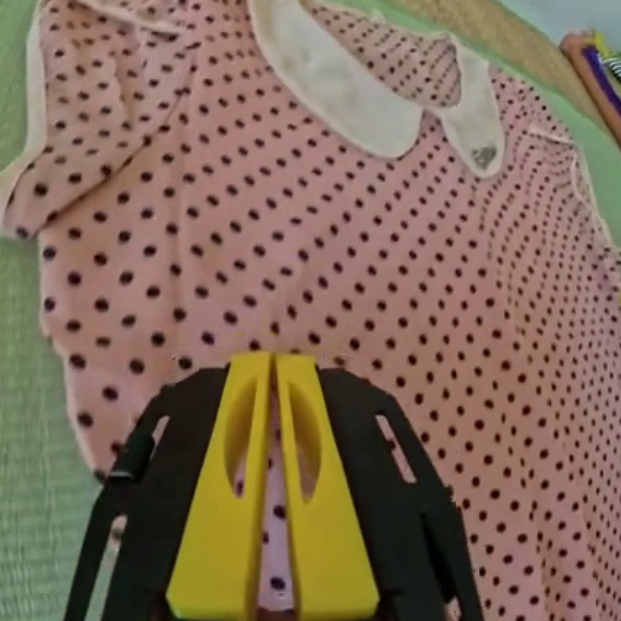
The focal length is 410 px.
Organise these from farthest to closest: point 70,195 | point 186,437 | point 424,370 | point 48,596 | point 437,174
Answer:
point 437,174 → point 424,370 → point 70,195 → point 48,596 → point 186,437

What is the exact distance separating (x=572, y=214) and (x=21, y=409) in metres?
0.60

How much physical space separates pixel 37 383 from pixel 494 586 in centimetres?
33.5

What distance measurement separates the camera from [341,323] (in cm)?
26.7

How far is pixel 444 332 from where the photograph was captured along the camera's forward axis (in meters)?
0.30

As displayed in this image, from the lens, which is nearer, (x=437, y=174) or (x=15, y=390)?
(x=15, y=390)

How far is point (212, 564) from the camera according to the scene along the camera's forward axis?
0.06m

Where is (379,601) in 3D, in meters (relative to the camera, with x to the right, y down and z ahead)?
(0.013, 0.048, 0.058)

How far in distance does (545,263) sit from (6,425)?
1.581ft

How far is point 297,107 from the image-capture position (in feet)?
1.05

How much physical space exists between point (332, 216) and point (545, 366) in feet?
0.79

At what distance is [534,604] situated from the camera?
250mm

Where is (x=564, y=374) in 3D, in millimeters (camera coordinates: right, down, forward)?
(250, 54, 361)

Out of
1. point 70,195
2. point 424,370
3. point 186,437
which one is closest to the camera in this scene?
point 186,437

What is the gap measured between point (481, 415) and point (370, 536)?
0.840ft

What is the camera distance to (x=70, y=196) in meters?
0.20

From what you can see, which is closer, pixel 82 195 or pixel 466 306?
pixel 82 195

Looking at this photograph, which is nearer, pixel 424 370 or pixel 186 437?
pixel 186 437

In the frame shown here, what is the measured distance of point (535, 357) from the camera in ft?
1.14

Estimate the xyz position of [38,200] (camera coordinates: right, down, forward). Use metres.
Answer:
(-0.142, -0.064, 0.189)

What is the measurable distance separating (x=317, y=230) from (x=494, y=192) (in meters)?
0.24

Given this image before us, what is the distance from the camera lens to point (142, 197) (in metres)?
0.23

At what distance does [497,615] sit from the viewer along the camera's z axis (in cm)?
23.9
